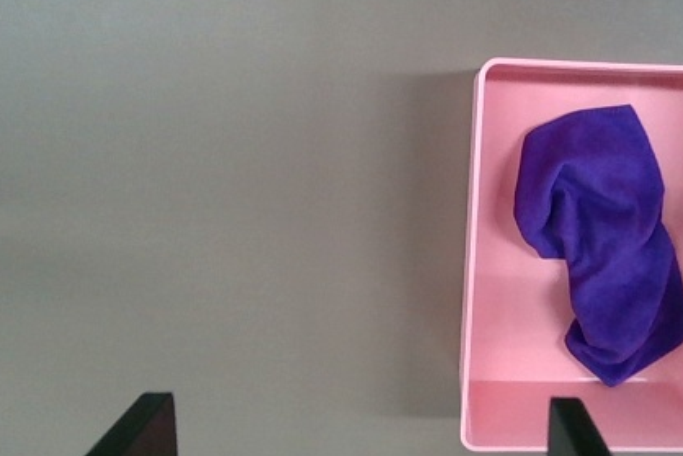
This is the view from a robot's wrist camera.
Relative to the hand, does the cloth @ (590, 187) fall on the left or right? Use a full sentence. Answer: Relative to the gripper, the cloth is on the right.
Please report the up or down distance, in the wrist camera image, between the gripper's pointing line and the cloth. Use a full sentence. Answer: Relative to where the jaws point in the wrist view, the cloth is 0.3 inches up.
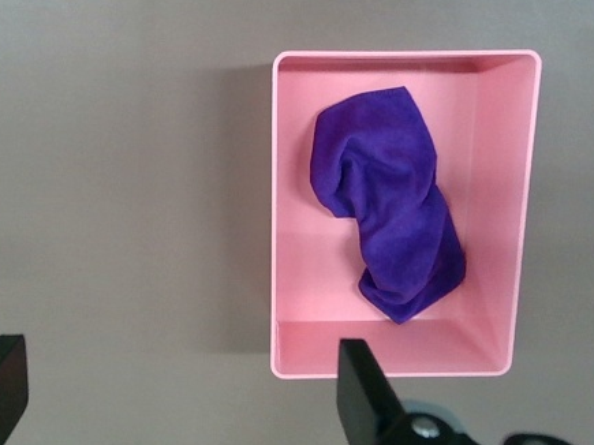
Relative to the hand, does the cloth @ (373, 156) fall on the left or right? Use a full sentence. Answer: Relative to the gripper, the cloth is on the right.
Please report the up or down distance, in the wrist camera image, between the gripper's pointing line and the cloth. Use a full sentence. Answer: Relative to where the jaws point in the wrist view, the cloth is 0.6 inches up.
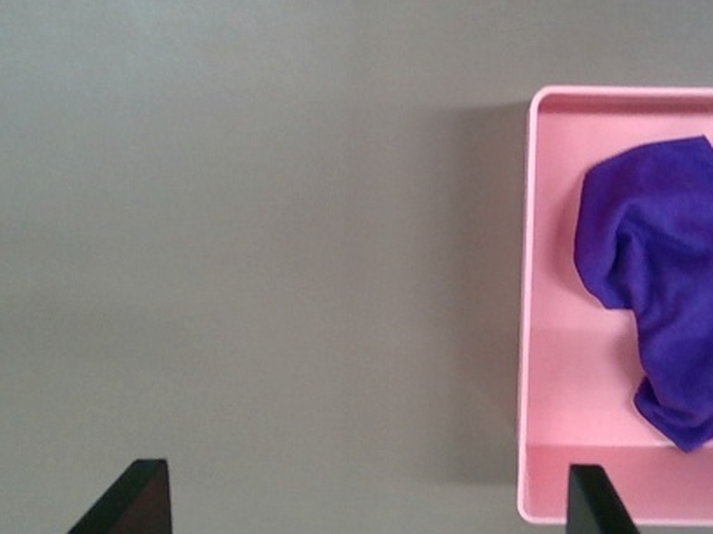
Relative to the hand, does the cloth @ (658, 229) fall on the left or right? Use a full sentence. Answer: Relative to the gripper, the cloth is on the right.
Please report the up or down distance, in the wrist camera image, between the gripper's pointing line and the cloth. Use a full sentence. Answer: Relative to where the jaws point in the wrist view, the cloth is 0.8 inches up.
